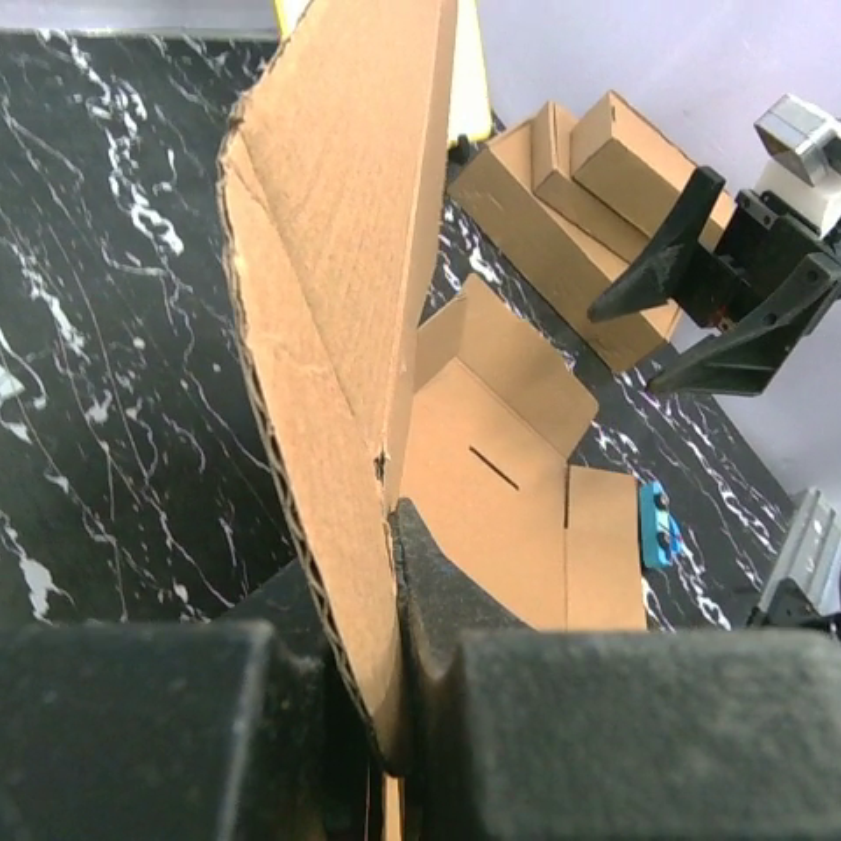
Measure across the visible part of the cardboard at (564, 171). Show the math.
Physical size ~ 16.5 cm
Edges: (533, 119), (614, 253)
Size in the image = sqrt((614 - 533)**2 + (253 - 119)**2) = 157 px
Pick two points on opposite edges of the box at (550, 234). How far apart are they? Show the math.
Physical size ~ 25.9 cm
Edges: (482, 149), (647, 355)
Size in the image = sqrt((647 - 482)**2 + (355 - 149)**2) = 264 px
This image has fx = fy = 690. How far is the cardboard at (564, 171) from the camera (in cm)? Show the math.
Distance = focal length * physical size / size in the image = 690 * 16.5 / 157 = 72.5 cm
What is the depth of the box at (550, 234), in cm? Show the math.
Distance = focal length * physical size / size in the image = 690 * 25.9 / 264 = 67.7 cm
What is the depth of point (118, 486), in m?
0.36
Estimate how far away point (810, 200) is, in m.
0.41
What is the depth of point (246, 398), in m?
0.44
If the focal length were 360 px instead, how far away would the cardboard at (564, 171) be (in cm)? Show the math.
Distance = focal length * physical size / size in the image = 360 * 16.5 / 157 = 37.8 cm
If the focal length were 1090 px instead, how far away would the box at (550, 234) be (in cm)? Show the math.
Distance = focal length * physical size / size in the image = 1090 * 25.9 / 264 = 106.9 cm
